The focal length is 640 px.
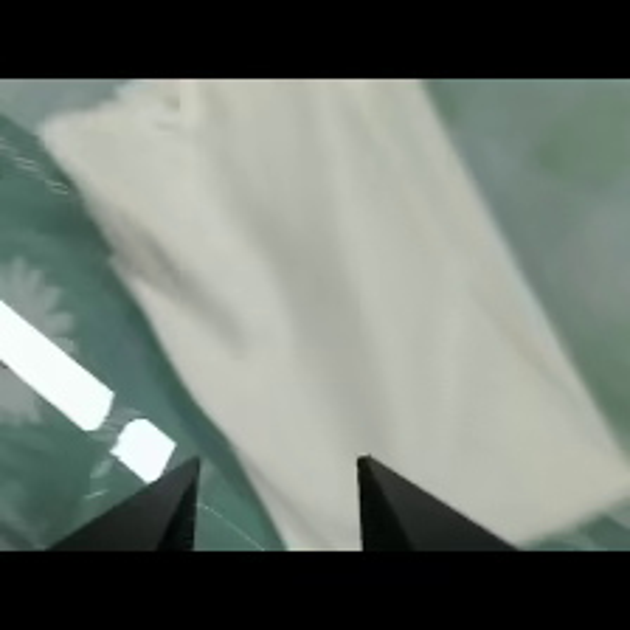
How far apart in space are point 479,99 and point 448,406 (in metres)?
0.148

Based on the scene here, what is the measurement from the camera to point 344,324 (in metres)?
0.344

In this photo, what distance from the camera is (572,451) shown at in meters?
0.308

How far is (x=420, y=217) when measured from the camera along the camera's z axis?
31.9 cm

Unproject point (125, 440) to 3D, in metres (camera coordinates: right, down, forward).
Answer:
(-0.093, 0.056, 0.403)

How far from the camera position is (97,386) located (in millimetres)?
406

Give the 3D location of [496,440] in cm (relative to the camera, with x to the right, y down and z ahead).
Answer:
(11.2, 4.5, 32.3)

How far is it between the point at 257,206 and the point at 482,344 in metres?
0.137

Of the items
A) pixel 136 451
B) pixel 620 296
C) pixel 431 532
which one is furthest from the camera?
pixel 136 451

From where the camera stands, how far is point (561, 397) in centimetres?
30.5

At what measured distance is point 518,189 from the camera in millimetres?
296

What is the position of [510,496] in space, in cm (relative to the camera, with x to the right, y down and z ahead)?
(12.0, 7.5, 32.8)

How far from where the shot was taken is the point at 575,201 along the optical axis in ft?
0.940

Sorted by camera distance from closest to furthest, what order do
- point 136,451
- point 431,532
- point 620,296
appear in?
point 431,532, point 620,296, point 136,451

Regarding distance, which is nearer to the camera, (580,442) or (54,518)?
(580,442)

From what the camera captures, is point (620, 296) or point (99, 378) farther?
point (99, 378)

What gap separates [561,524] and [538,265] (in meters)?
0.129

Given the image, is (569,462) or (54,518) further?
(54,518)

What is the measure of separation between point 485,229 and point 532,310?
0.045m

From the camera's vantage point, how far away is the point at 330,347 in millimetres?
349

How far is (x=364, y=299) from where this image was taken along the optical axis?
33.8cm

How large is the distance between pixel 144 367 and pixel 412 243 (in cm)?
17.6

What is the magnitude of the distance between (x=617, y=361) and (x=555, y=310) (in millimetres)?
35
